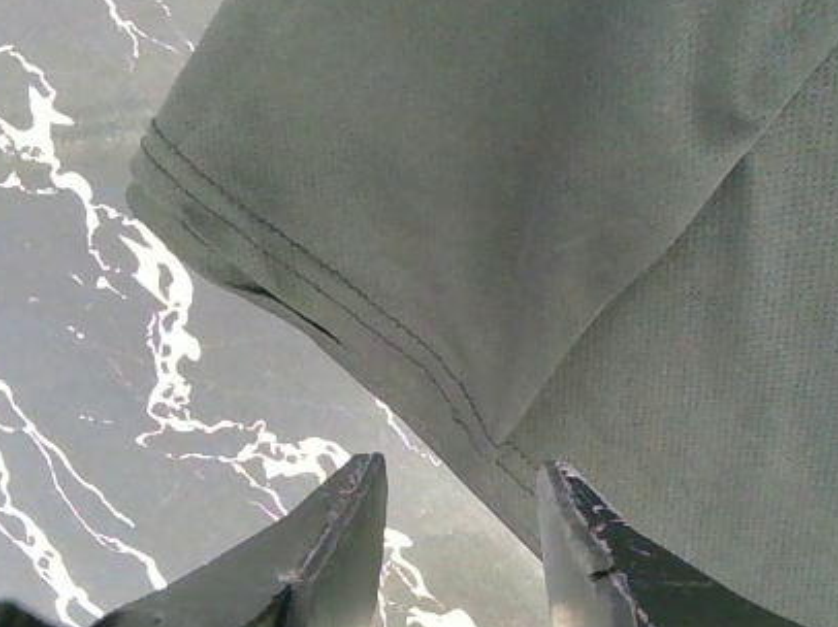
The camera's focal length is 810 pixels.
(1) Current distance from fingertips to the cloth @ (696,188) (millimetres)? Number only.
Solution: 84
